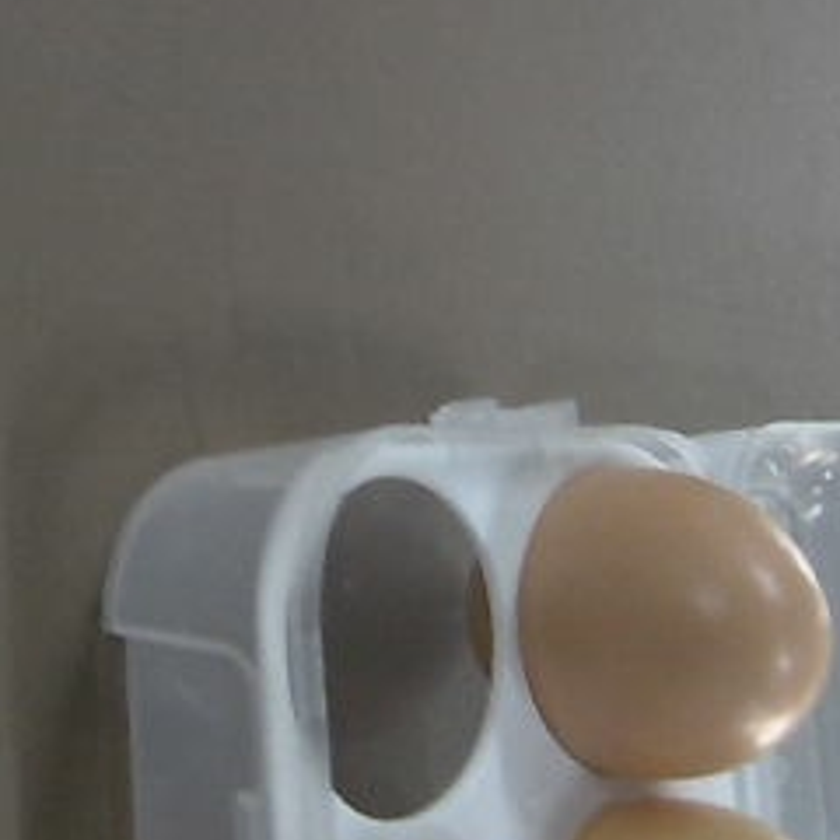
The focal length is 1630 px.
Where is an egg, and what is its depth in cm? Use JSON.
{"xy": [673, 610], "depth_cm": 21.1}
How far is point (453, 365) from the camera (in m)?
0.272
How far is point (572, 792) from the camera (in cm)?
22.3
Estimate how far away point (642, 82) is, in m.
0.328
